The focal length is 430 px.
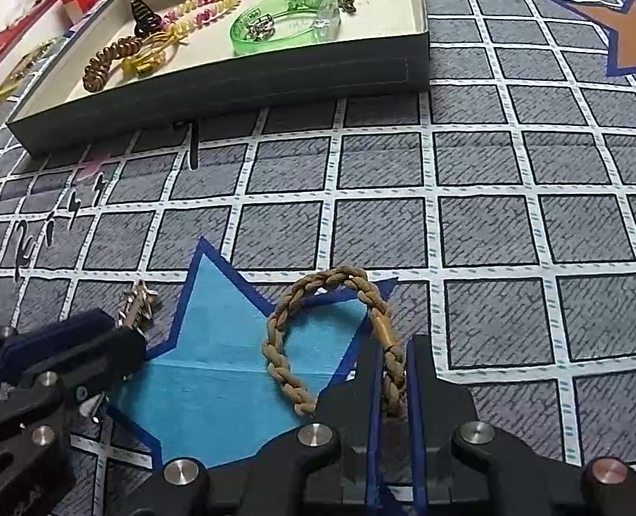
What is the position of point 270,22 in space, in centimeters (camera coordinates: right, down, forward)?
(-3.8, -16.1, 26.7)

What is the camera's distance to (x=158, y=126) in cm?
24.5

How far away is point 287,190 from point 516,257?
0.10m

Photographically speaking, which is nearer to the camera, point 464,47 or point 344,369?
point 344,369

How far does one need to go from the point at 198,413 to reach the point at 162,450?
0.070 feet

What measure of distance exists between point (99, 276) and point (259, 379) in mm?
102

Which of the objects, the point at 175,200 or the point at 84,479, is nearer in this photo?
the point at 84,479

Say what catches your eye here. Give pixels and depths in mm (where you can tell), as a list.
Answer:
- brown braided bracelet [288, 332]
- blue star [218, 367]: 157 mm

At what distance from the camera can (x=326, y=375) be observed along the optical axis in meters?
0.15

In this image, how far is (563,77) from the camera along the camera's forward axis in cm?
20.0

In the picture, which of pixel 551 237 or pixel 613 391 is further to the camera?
pixel 551 237

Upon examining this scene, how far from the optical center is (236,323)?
0.542ft

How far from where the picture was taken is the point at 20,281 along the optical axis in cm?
20.7

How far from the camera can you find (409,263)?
0.531 ft

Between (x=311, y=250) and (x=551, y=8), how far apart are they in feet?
0.83

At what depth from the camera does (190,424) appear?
0.484 ft

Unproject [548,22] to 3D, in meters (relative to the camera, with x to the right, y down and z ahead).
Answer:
(0.151, -0.163, 0.232)

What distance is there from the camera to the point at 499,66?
21.3 cm
